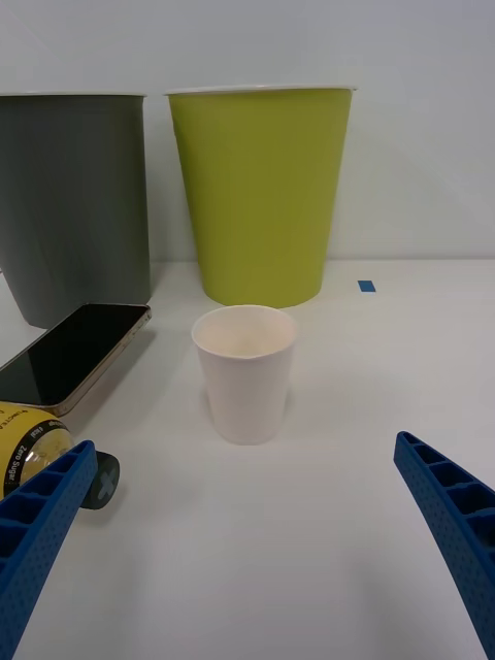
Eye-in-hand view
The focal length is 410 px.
From one end to the other, the small white paper cup @ (246, 371) is roughly 10.2 cm.
For the small white paper cup @ (246, 371), the width is 5.7 cm.
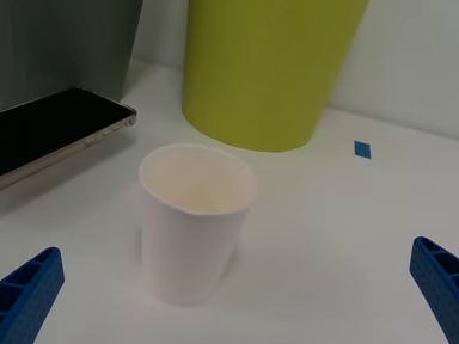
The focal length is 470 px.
From one end to the other, the white paper cup @ (195, 220) is roughly 9.9 cm.
For the white paper cup @ (195, 220), the width is 6.0 cm.
